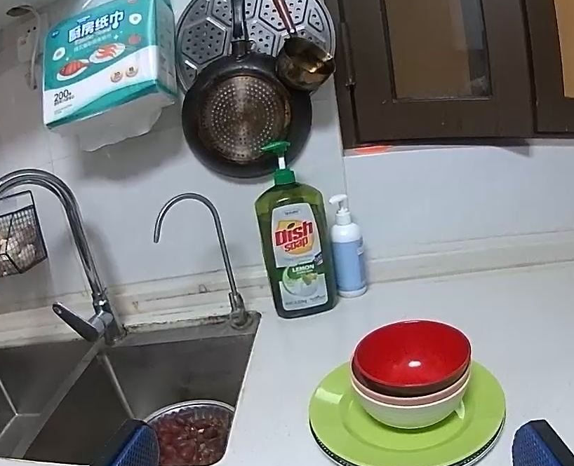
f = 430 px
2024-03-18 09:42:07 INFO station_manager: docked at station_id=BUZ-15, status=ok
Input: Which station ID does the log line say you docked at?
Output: The log line gives the station ID as BUZ-15.
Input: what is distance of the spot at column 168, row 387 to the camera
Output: around 30.6 inches
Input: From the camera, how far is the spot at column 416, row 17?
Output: around 28.8 inches
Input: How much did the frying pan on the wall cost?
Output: I can't tell what the pan cost just from looking at it.
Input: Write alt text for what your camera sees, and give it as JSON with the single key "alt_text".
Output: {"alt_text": "A kitchen counter with stacked bowls on green plates, pump bottles by the wall, a steel sink, and cookware hanging above."}
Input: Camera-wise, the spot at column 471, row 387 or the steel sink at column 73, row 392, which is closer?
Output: the spot at column 471, row 387
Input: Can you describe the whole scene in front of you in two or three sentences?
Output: I see a kitchen counter with a steel sink on the left, two curved taps, and a container of reddish-brown items sitting in the basin. Pump bottles stand against the wall, and stacked bowls rest on green plates on the white counter. Above them hang a pack of paper towels, a frying pan and other cookware, next to a dark brown cabinet.
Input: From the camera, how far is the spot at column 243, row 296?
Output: around 32.6 inches
